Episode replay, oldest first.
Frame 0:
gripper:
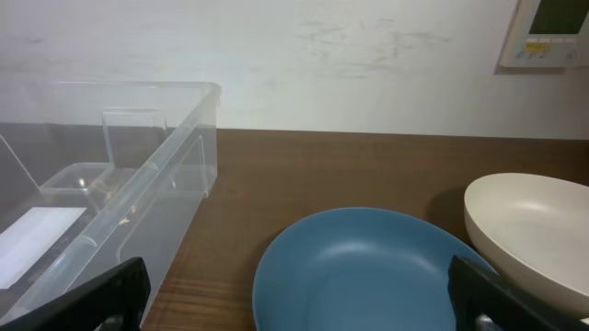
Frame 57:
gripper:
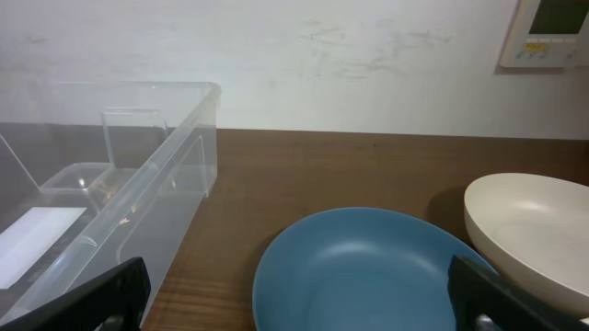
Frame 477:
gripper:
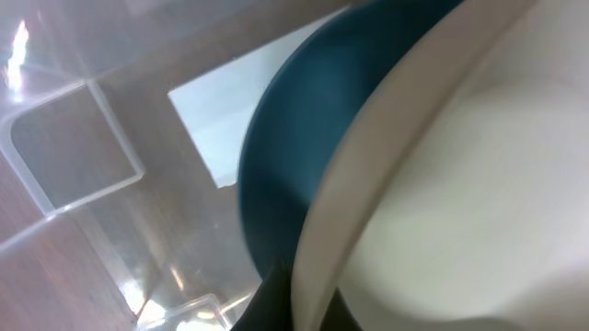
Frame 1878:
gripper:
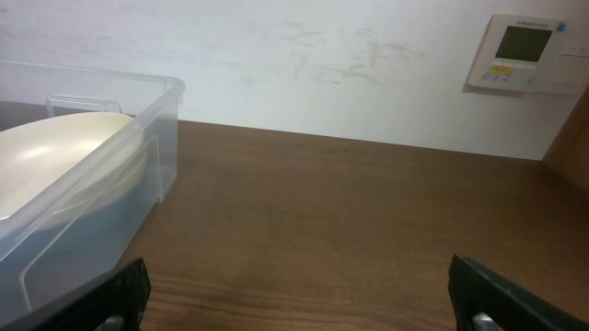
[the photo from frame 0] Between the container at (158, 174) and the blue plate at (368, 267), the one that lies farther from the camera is the blue plate.
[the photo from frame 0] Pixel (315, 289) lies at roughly 28.5 cm from the camera.
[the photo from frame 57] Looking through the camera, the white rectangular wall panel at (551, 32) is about 50.3 cm away.
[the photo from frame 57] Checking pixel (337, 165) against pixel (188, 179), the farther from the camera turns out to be pixel (337, 165).
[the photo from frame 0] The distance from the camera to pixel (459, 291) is 8.4 cm.
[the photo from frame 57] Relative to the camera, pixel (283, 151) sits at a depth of 54.4 cm.
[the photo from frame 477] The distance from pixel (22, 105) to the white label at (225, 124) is 13.5 cm.
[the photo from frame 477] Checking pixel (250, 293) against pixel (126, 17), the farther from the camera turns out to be pixel (250, 293).
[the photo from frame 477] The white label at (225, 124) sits 20.3 cm from the camera.
